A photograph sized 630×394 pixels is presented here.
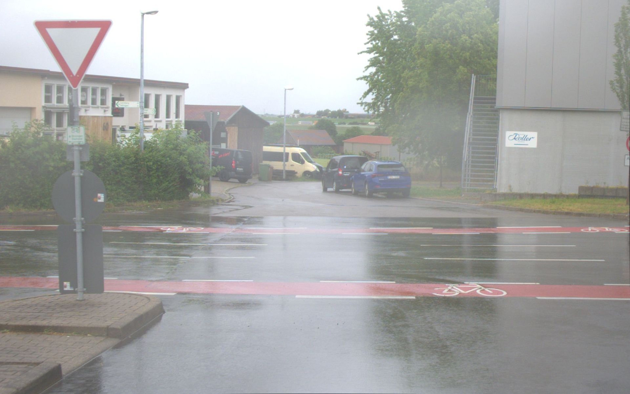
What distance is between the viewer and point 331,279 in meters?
16.2

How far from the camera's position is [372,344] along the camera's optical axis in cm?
1034

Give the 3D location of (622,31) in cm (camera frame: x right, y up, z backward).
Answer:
(1169, 607, -4245)

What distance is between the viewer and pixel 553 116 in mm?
43304

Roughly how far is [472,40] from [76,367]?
6363 cm

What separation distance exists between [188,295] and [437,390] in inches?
267

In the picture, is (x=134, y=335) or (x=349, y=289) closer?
(x=134, y=335)

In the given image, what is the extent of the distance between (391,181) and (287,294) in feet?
98.7

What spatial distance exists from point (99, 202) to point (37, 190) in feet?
6.53

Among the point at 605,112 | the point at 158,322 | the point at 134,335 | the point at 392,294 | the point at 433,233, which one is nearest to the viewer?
the point at 134,335

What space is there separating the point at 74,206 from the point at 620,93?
21492mm

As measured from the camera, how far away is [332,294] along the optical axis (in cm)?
1487

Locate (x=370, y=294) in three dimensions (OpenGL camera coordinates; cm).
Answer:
(76, -133, -1483)

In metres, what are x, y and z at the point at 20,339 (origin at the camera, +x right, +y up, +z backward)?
(-2.64, -1.31, -10.16)

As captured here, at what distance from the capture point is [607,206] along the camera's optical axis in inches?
1288

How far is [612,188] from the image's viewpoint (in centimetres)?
3780

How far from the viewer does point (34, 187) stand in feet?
105

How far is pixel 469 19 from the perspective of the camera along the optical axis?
7149 cm

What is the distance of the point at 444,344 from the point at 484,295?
464cm

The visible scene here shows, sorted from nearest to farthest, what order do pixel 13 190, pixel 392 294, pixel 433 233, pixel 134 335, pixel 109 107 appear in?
1. pixel 134 335
2. pixel 392 294
3. pixel 433 233
4. pixel 13 190
5. pixel 109 107

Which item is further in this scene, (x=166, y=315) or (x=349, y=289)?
(x=349, y=289)

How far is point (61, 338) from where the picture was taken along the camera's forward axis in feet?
33.6
